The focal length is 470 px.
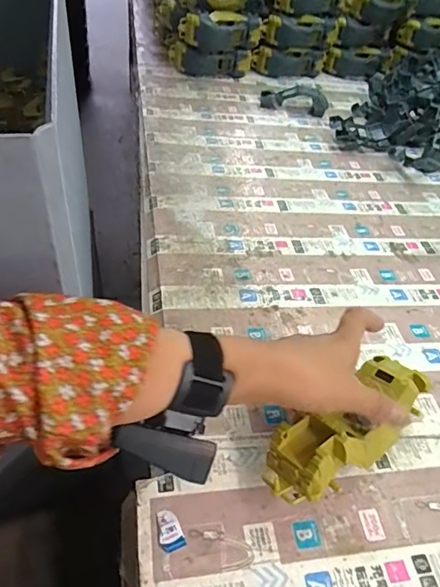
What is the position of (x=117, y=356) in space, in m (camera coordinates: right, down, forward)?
(-0.060, 0.037, 0.273)

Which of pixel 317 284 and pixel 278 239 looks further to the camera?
pixel 278 239

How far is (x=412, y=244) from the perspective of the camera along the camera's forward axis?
658 mm

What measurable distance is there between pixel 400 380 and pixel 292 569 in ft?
0.575

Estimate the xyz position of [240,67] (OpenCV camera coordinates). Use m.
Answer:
(0.046, -0.507, 1.043)

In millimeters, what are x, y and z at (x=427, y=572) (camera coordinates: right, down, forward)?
(159, 213, 356)

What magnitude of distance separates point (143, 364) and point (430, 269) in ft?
1.566

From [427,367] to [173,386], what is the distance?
1.052 ft

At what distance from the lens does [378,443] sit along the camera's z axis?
1.261ft

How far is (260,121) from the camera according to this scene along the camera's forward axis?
910 millimetres

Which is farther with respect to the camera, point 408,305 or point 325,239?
point 325,239

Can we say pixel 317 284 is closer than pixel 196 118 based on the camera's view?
Yes

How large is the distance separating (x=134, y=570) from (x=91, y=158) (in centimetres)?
175.4

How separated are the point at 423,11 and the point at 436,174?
57.8 cm

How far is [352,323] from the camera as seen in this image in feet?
1.302

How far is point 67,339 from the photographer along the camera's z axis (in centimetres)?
26.5

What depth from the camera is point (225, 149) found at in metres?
0.810

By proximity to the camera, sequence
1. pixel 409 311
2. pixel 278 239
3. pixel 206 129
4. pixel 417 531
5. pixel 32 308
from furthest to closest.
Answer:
1. pixel 206 129
2. pixel 278 239
3. pixel 409 311
4. pixel 417 531
5. pixel 32 308

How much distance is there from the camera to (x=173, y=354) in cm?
29.2

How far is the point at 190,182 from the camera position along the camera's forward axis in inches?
28.10

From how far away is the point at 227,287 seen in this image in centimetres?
55.2

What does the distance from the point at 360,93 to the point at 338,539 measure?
38.35 inches

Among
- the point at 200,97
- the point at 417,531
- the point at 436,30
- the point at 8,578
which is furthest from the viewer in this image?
the point at 436,30
